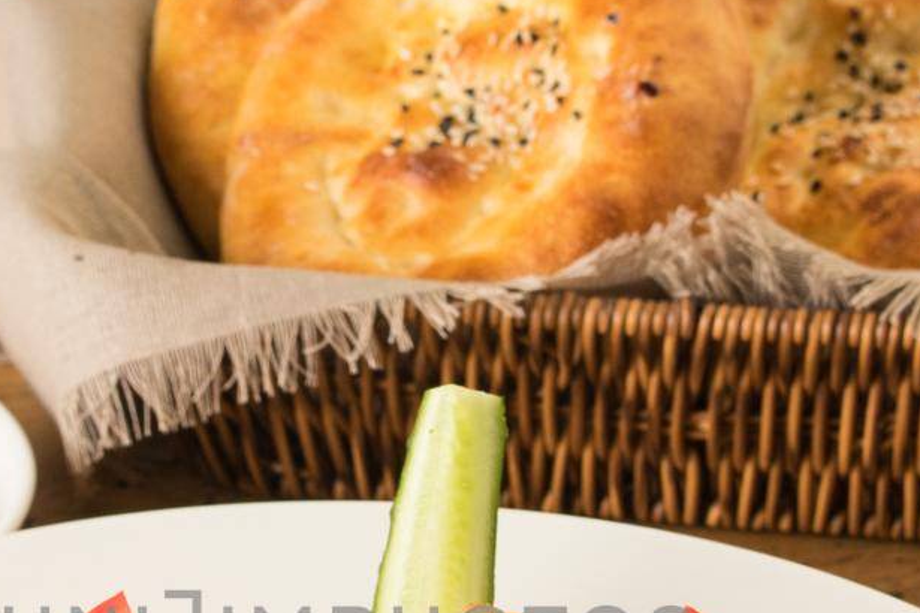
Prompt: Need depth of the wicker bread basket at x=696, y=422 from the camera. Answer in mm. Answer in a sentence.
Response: The camera sees the wicker bread basket at x=696, y=422 at a depth of 820 mm.

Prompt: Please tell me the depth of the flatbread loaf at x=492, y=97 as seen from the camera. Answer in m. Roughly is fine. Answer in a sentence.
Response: Relative to the camera, the flatbread loaf at x=492, y=97 sits at a depth of 0.86 m.

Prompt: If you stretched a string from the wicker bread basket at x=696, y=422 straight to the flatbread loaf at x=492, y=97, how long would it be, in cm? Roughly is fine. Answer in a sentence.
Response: The distance from the wicker bread basket at x=696, y=422 to the flatbread loaf at x=492, y=97 is 9 cm.

